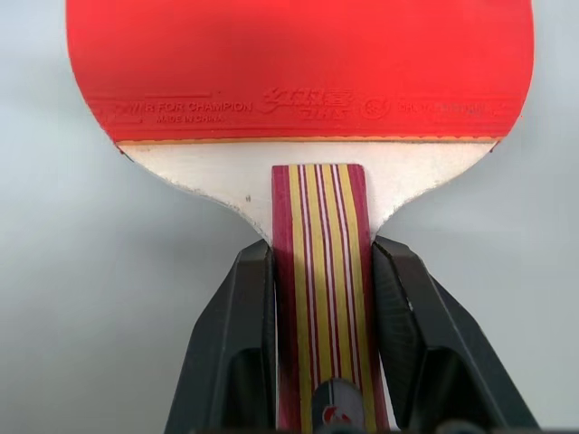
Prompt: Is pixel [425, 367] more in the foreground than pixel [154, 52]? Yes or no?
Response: Yes

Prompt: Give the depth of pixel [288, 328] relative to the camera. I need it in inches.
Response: The depth of pixel [288, 328] is 3.0in.

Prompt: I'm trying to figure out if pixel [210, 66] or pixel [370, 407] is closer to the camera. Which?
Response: For pixel [210, 66] versus pixel [370, 407], closer to the camera is pixel [370, 407].

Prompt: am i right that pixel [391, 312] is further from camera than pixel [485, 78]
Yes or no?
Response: No

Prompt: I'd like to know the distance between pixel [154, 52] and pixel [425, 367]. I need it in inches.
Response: The distance from pixel [154, 52] to pixel [425, 367] is 3.8in.

